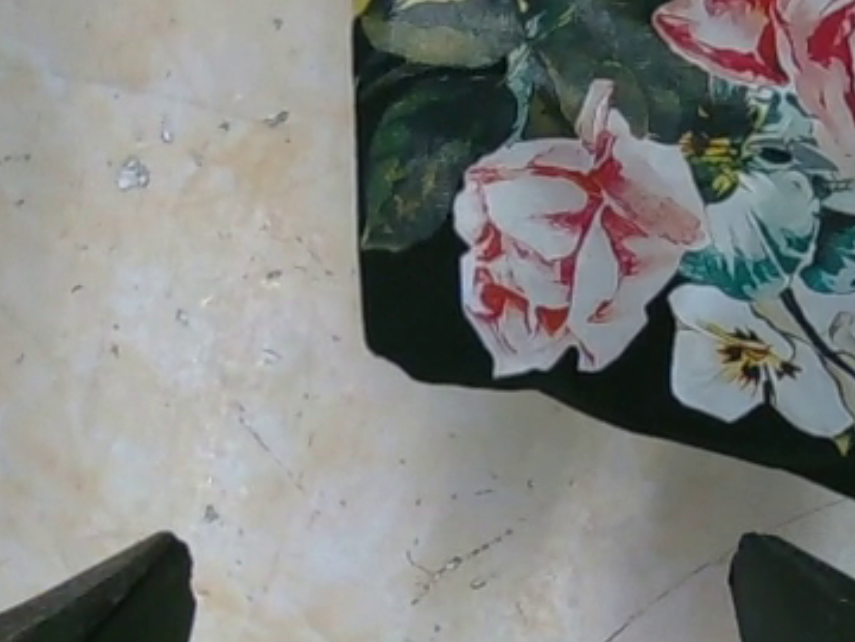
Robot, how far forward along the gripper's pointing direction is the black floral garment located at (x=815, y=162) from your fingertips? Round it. The fingertips would draw even with the black floral garment after a forward move of 0.07 m.
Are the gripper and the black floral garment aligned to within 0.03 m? No
